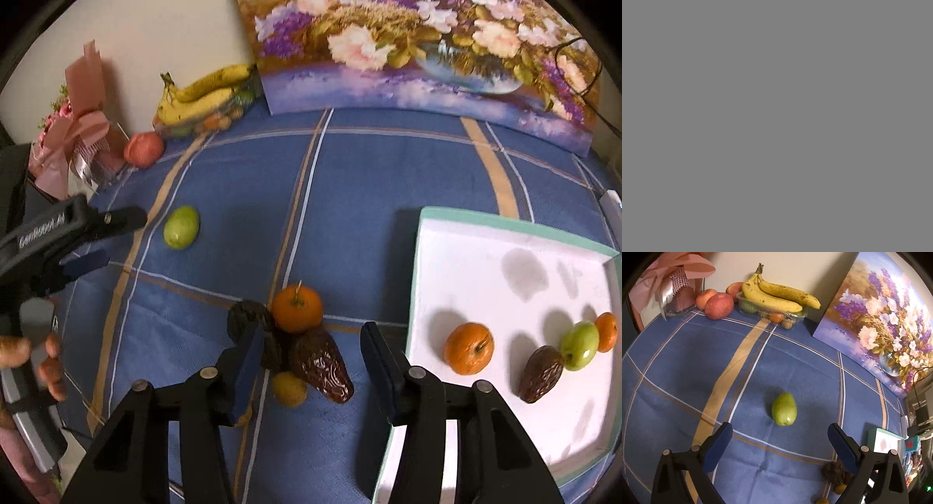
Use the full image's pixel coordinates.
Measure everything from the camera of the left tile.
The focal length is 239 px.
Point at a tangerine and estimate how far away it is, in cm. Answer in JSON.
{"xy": [296, 308], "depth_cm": 15.4}
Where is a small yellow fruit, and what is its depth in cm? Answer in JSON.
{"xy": [289, 389], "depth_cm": 13.8}
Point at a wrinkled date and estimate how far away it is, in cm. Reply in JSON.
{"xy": [322, 365], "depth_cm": 13.8}
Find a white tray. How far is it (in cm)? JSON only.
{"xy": [505, 248], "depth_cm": 15.8}
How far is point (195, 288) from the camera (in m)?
0.211
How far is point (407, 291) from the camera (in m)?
0.168
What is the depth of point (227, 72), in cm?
26.5
